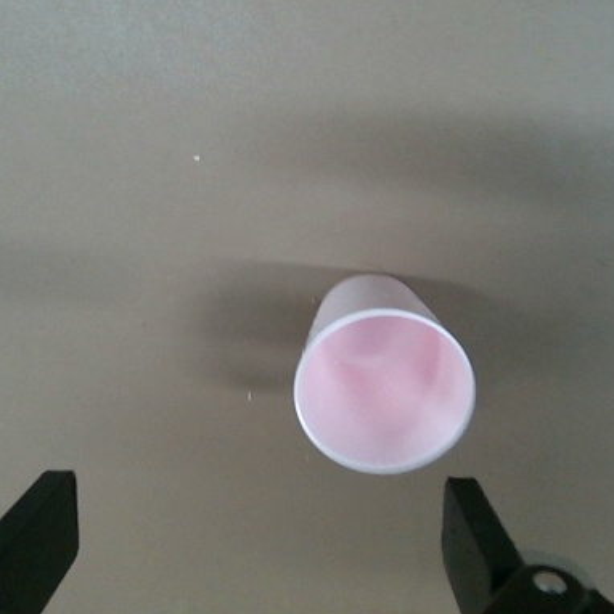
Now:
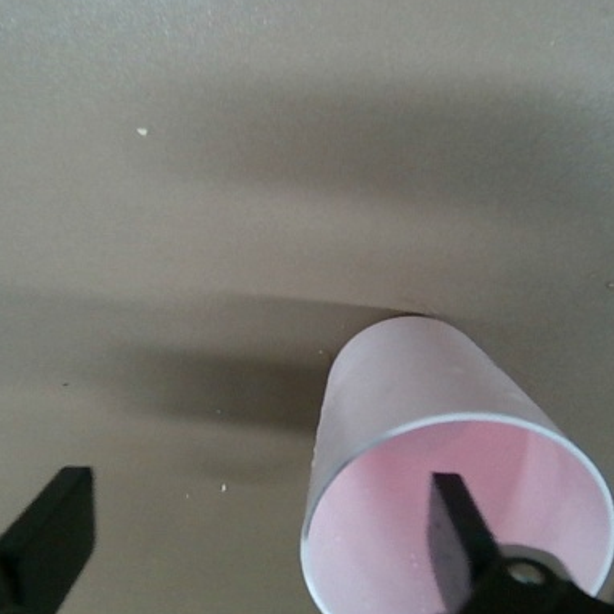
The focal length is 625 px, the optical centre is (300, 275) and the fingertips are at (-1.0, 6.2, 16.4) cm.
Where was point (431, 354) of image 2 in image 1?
[376, 291]
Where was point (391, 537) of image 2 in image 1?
[343, 392]
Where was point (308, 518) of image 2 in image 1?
[294, 380]
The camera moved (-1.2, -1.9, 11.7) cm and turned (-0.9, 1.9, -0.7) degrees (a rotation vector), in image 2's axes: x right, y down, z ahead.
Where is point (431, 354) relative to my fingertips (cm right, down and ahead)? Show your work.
Same point in image 1: (376, 291)
Lens distortion: small
Without the rotation = (376, 291) rotated by (0.9, -1.9, 0.7) degrees = (355, 282)
Disparity in x = 355 - 431 = -76 px
Pixels from centre = 355 - 300 = 55 px
Depth = (focal length * move right - pixels from centre * move ahead) / disparity = (625 * (-1.2) - 55 * 11.7) / (-76) = (-750 - 643.5) / (-76) = -1393.5 / (-76) = 18.3 cm
Right of the camera = (x - centre x) * depth / focal length = (431 - 300) * 18.3 / 625 = 3.8 cm
Down from the camera = (y - centre y) * depth / focal length = (354 - 275) * 18.3 / 625 = 2.3 cm
Offset = (right, down, depth) - fingertips = (3.8, 2.3, 18.3) - (-1.0, 6.2, 16.4) = (4.8, -3.9, 1.9) cm
Between the fingers? no
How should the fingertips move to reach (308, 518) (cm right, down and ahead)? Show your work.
Same point in image 1: (294, 380)
Lens distortion: small
Without the rotation = (294, 380) rotated by (0.9, -1.9, 0.7) degrees = (272, 370)
Disparity in y = 370 - 518 = -148 px
Pixels from centre = 370 - 275 = 95 px
Depth = (focal length * move down - pixels from centre * move ahead) / disparity = (625 * (-1.9) - 95 * 11.7) / (-148) = (-1187.5 - 1111.5) / (-148) = -2299 / (-148) = 15.5 cm
Right of the camera = (x - centre x) * depth / focal length = (308 - 300) * 15.5 / 625 = 0.2 cm
Down from the camera = (y - centre y) * depth / focal length = (518 - 275) * 15.5 / 625 = 6.0 cm
Offset = (right, down, depth) - fingertips = (0.2, 6.0, 15.5) - (-1.0, 6.2, 16.4) = (1.2, -0.2, -0.9) cm
Between the fingers? yes
